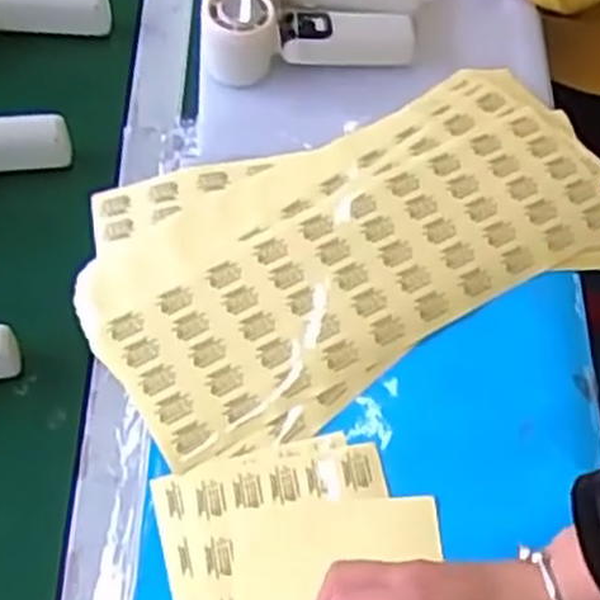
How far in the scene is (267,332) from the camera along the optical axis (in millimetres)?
611

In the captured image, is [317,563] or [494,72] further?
[494,72]

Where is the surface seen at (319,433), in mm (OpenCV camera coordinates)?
(12, 86, 586)

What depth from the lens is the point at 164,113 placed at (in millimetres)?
740

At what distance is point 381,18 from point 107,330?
0.341m

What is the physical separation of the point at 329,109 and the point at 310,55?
0.148 ft

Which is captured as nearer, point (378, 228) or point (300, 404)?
point (300, 404)

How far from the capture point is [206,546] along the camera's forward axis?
1.801 ft

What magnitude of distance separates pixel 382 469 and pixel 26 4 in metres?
0.486

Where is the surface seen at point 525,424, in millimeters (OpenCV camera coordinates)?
(149, 82, 596)

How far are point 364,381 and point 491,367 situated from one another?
88mm

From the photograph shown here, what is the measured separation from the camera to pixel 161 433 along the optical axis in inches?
22.92

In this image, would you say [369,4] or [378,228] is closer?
[378,228]

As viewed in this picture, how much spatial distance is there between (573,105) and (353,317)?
497mm

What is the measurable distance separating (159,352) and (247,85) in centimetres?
24.4

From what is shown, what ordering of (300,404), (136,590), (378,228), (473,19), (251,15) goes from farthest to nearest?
(473,19) → (251,15) → (378,228) → (300,404) → (136,590)

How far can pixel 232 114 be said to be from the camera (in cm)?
71.6

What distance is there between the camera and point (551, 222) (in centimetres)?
65.8

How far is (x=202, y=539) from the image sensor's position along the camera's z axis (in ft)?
1.810

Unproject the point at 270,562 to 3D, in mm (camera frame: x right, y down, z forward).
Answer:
(-17, 157, 544)

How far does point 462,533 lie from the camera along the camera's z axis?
560mm

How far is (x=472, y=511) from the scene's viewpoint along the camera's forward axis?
1.856 ft

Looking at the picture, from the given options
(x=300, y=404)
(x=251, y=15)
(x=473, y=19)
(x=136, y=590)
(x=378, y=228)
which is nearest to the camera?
(x=136, y=590)
